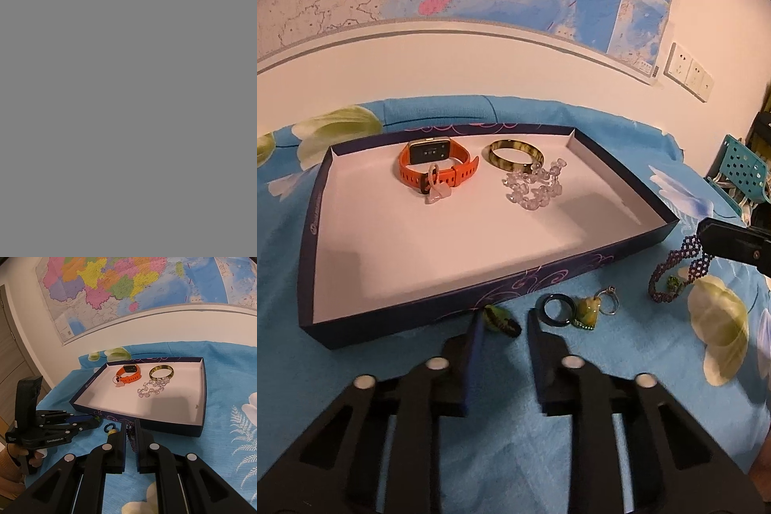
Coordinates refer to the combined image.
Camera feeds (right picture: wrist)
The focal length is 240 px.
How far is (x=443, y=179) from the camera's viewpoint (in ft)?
0.601

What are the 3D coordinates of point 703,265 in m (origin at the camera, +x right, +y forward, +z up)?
(0.125, 0.125, -0.006)

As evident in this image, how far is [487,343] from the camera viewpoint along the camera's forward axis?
0.125 meters

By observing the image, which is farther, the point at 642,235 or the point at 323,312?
the point at 642,235

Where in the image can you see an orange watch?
(435, 168)

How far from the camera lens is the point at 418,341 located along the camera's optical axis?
0.117 m

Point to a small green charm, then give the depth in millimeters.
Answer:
[501,319], 126 millimeters

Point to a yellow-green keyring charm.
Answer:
(589, 311)

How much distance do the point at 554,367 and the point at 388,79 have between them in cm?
33.2

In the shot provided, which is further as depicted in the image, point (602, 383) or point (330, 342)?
point (330, 342)

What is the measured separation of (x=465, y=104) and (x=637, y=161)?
27.9 cm

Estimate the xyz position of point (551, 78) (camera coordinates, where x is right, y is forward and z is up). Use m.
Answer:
(0.059, 0.291, 0.268)

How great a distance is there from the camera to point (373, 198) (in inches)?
6.73

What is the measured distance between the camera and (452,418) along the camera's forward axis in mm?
96

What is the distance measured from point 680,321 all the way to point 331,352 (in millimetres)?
242

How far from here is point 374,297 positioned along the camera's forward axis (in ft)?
0.405

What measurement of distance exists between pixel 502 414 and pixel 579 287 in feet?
0.316

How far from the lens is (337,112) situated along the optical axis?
0.196 meters

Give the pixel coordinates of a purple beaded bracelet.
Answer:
(680, 265)

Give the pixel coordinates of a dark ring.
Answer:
(557,311)

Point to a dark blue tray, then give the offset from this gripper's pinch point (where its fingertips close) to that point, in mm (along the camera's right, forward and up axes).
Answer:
(307, 253), offset (-111, -29, 35)

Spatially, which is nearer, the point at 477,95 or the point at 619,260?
the point at 619,260

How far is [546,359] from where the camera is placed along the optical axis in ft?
0.271
